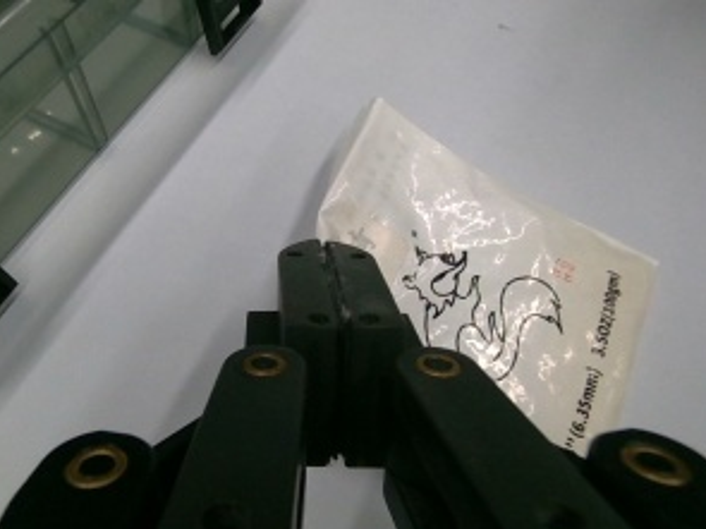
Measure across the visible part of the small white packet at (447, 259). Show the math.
Physical span: about 8.7 cm
Edge pixels: (328, 189), (627, 366)
Apparent span = sqrt((627 - 328)^2 + (366 - 189)^2) = 347 px
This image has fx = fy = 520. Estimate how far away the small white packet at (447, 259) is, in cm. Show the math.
Depth = focal length * physical span / apparent span = 520 * 8.7 / 347 = 13.0 cm
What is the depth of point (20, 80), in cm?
11.0
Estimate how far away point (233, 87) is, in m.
0.163
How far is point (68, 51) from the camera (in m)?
0.119
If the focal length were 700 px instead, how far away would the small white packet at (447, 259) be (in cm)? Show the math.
Depth = focal length * physical span / apparent span = 700 * 8.7 / 347 = 17.6 cm
